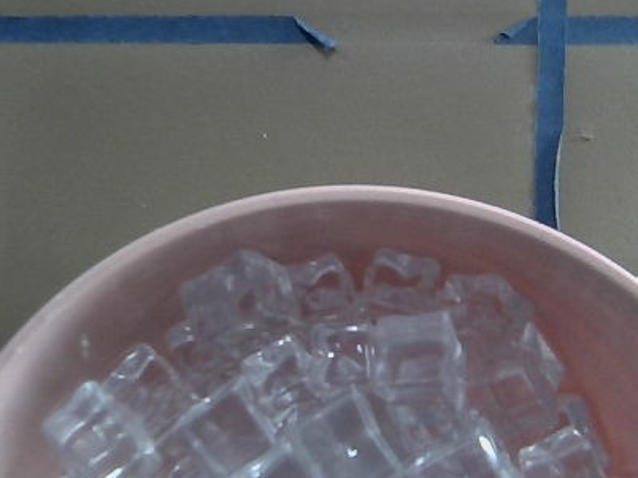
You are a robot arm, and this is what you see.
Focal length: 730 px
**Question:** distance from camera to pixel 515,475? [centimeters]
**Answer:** Looks like 19.7 centimeters.

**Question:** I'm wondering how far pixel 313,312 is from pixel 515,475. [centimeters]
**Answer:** Around 6.9 centimeters.

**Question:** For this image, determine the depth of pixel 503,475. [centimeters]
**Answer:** I'd say 19.6 centimeters.

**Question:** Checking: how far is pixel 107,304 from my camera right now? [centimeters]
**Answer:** 17.9 centimeters, roughly.

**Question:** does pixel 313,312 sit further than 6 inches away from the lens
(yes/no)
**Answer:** Yes

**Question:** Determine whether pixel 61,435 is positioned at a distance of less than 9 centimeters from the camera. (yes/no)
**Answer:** No

